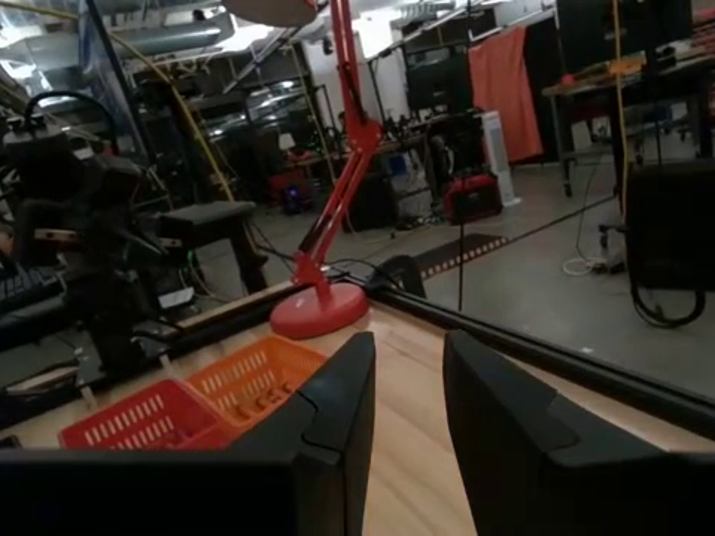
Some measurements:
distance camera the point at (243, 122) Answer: 525.8cm
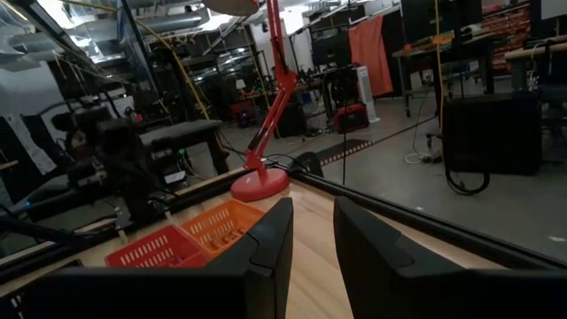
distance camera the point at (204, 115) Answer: 147.7cm
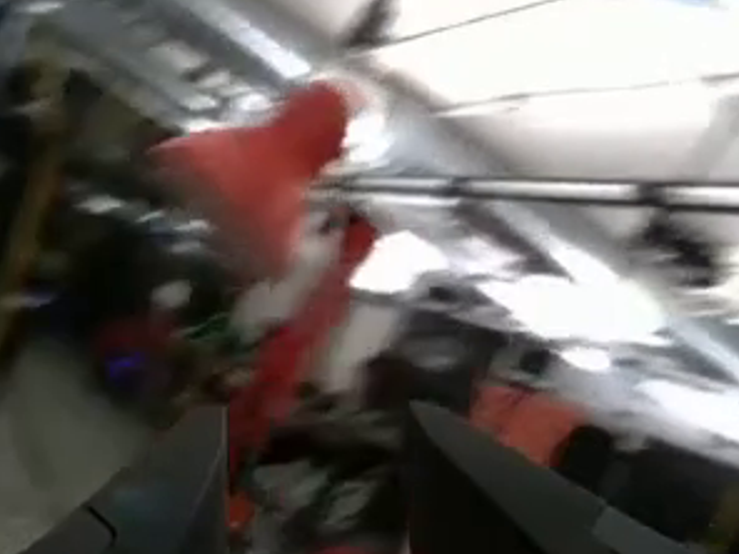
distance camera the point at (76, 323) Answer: 499.4cm
